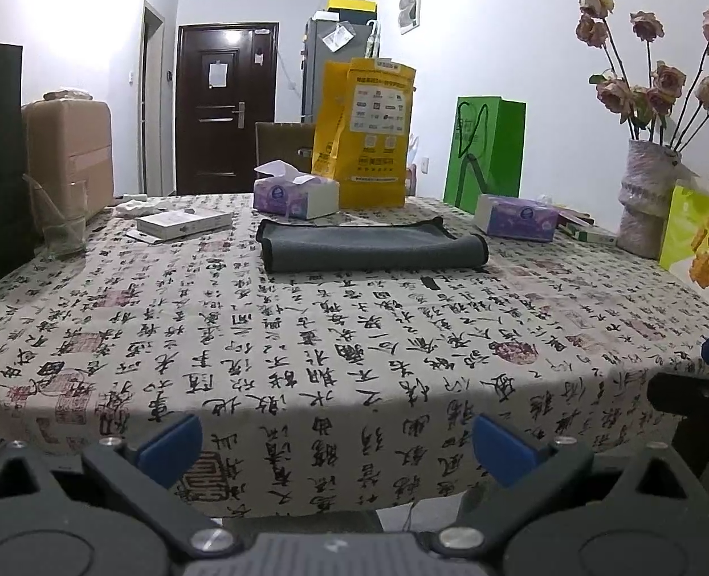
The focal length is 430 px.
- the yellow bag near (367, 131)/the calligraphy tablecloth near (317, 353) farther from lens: yellow bag
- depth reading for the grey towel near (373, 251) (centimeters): 50
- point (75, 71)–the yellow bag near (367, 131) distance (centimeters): 276
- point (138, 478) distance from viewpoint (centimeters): 7
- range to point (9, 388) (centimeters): 23
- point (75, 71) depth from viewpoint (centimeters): 224
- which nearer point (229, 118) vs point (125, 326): point (125, 326)
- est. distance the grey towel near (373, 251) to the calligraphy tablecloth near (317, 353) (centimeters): 21
